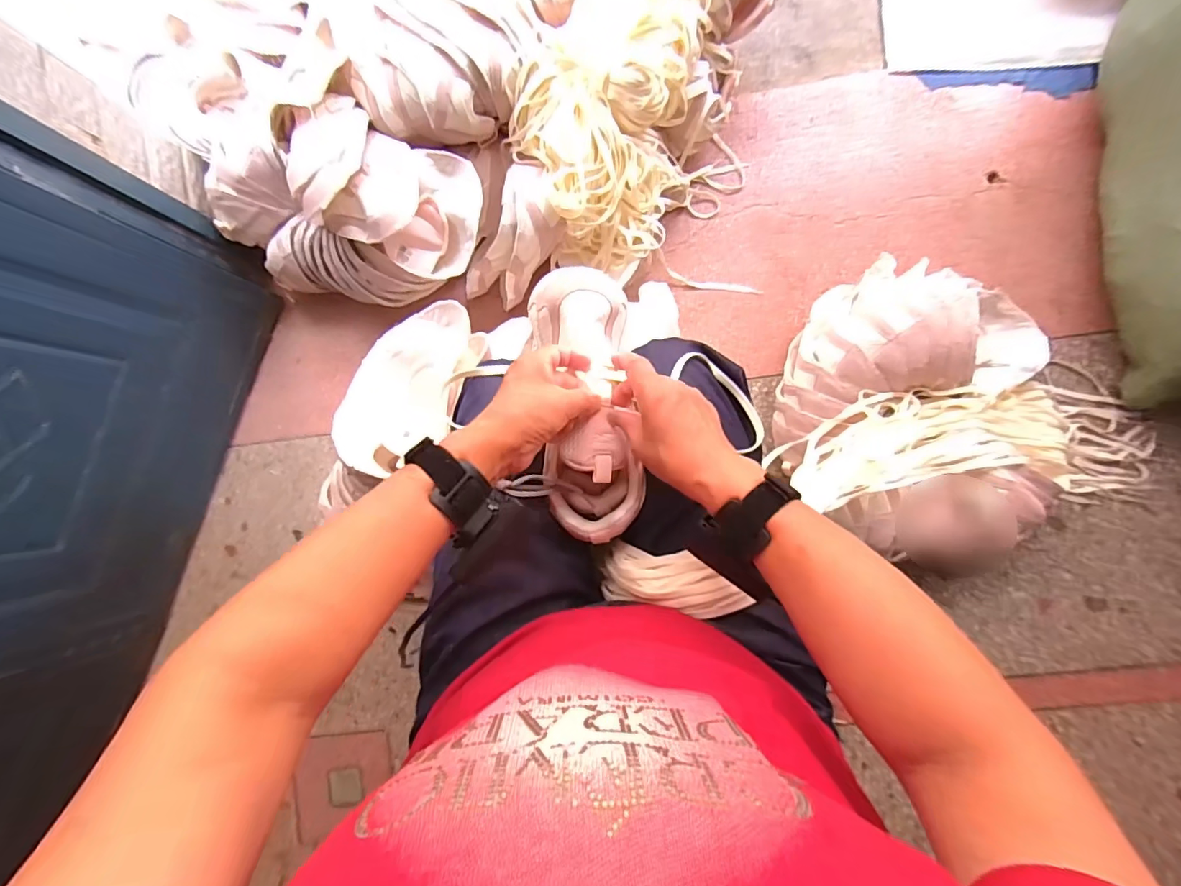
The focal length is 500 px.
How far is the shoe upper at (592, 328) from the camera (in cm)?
46.4
